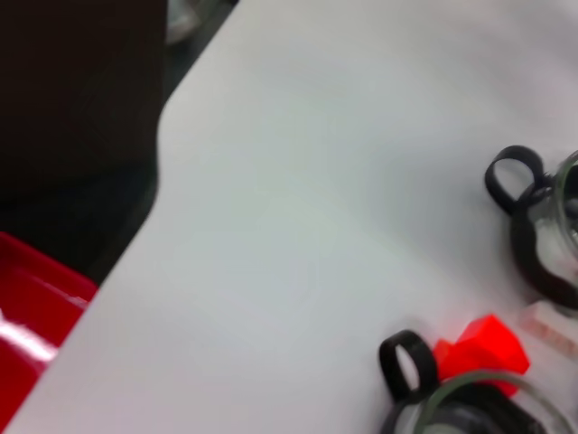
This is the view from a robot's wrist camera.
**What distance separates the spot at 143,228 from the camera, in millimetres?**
It's 249 mm away.

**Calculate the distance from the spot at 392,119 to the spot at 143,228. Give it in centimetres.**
15.1 cm

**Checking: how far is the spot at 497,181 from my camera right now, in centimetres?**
Roughly 30.7 cm from the viewpoint.

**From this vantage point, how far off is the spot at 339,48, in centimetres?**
32.2 cm.

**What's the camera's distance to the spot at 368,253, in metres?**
Looks like 0.273 m.

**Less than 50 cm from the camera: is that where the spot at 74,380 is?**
yes

